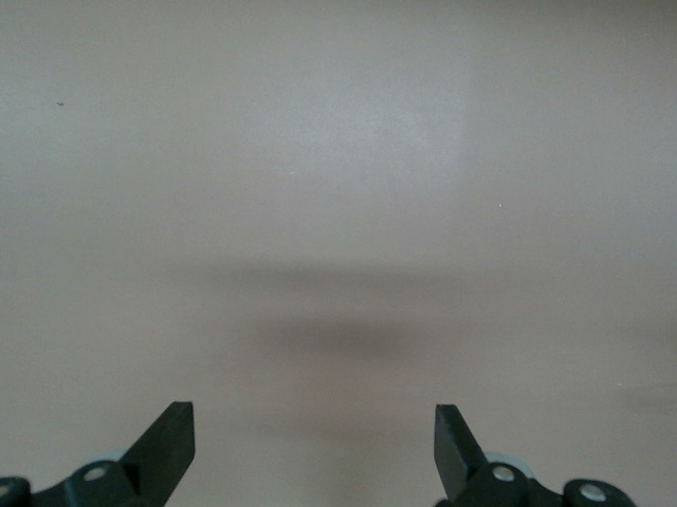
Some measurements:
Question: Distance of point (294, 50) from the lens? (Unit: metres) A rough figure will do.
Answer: Roughly 0.51m.

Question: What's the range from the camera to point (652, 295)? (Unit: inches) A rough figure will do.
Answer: 22in, roughly.

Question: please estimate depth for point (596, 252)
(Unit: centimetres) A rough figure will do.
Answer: That's 54cm.

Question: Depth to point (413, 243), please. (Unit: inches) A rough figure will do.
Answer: 21in.

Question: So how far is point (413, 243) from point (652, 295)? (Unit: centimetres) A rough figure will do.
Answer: It comes to 33cm.

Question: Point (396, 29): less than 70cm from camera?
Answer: yes

